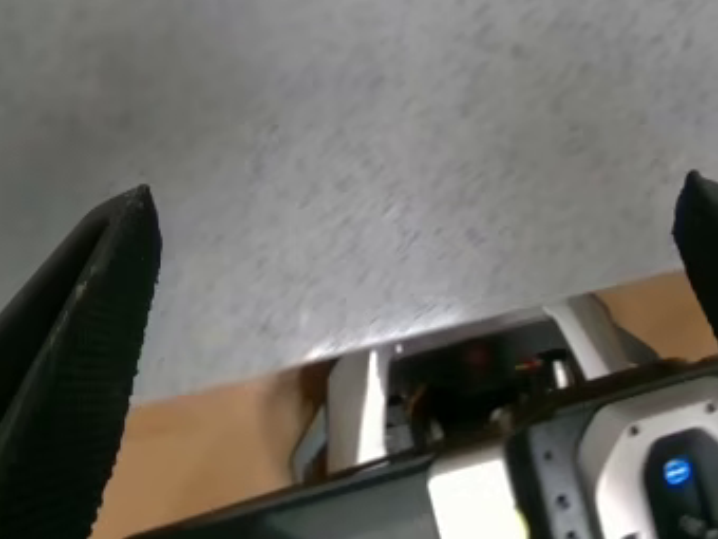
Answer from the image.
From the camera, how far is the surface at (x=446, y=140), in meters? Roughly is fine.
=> About 0.41 m.
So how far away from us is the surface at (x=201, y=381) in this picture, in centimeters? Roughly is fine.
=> Its depth is about 40 cm.
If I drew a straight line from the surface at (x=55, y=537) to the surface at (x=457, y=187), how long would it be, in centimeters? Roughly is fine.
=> That's roughly 36 cm.
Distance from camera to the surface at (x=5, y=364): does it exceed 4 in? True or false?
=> false
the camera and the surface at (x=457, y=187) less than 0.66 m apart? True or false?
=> true
